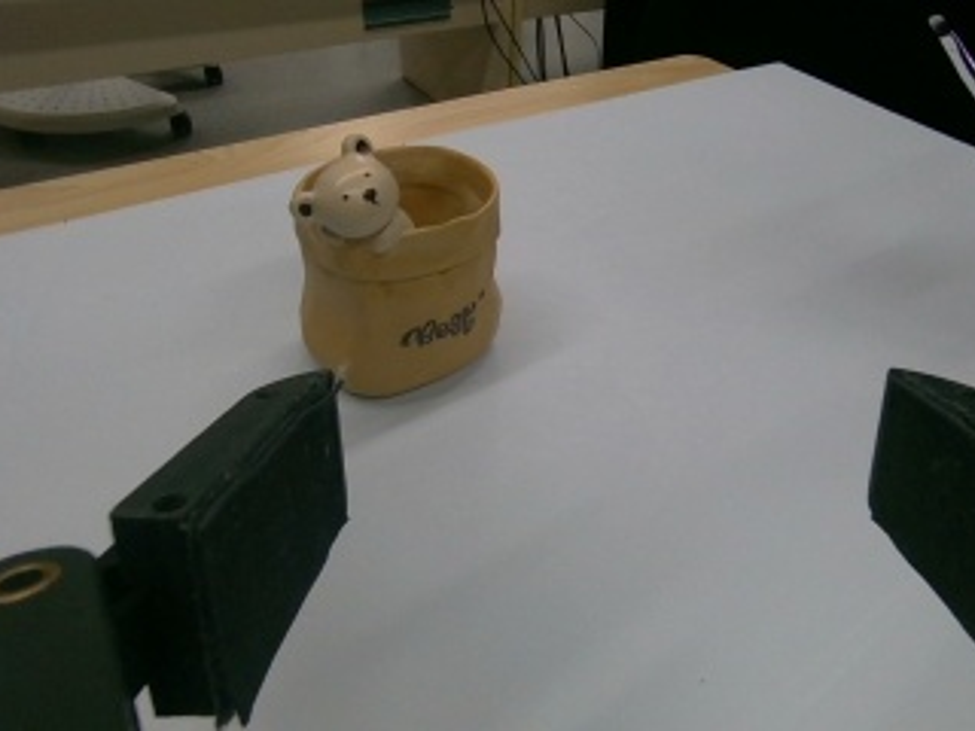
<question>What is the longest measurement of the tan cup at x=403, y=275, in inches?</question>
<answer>Roughly 4.0 inches.</answer>
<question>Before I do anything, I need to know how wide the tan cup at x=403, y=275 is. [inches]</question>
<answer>Roughly 2.8 inches.</answer>
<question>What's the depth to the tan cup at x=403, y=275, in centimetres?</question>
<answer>Roughly 24.0 centimetres.</answer>
